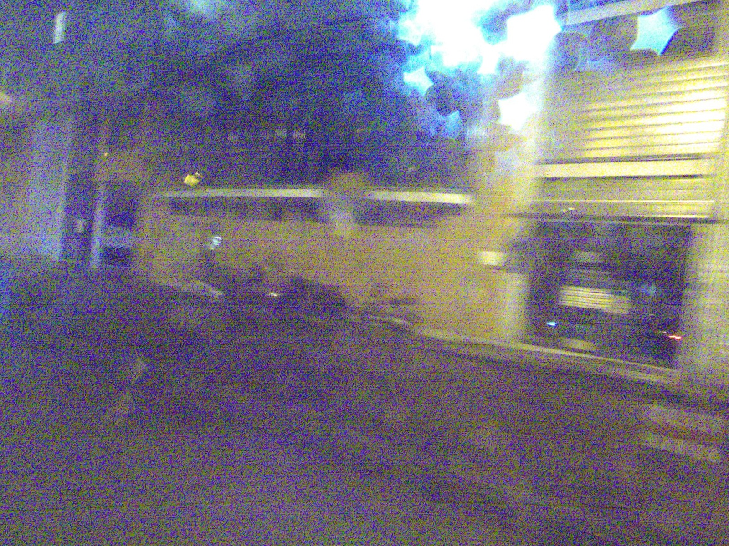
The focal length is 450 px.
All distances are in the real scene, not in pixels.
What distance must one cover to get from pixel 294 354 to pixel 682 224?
21.6 feet

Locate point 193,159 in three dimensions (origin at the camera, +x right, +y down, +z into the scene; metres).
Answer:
(-5.67, -3.64, 14.88)

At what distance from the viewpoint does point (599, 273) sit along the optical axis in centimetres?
939

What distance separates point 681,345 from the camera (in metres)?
8.68

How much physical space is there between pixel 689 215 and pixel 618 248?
52.1 inches

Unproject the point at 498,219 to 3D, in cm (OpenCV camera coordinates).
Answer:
(303, -117, 1034)

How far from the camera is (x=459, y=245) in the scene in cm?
1079

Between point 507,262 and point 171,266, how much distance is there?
39.5 ft

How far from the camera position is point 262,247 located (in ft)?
46.4

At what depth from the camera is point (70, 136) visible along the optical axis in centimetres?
2165

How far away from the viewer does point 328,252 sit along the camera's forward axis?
12.7 meters

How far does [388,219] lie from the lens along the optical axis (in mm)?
11766

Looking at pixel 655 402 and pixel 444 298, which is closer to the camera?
pixel 655 402

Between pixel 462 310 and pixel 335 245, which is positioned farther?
pixel 335 245

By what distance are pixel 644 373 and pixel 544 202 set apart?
3.97 metres

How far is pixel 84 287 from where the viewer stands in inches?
526

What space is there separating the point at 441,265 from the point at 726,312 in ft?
17.7

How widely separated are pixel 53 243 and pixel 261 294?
1298 cm

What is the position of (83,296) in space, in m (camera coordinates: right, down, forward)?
(-7.07, 0.57, 11.09)

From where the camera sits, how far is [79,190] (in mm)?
21498

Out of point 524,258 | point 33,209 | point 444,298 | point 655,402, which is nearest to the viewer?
point 655,402

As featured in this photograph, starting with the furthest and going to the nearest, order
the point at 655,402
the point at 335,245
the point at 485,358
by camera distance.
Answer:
the point at 335,245 → the point at 485,358 → the point at 655,402

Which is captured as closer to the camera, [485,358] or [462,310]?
[485,358]
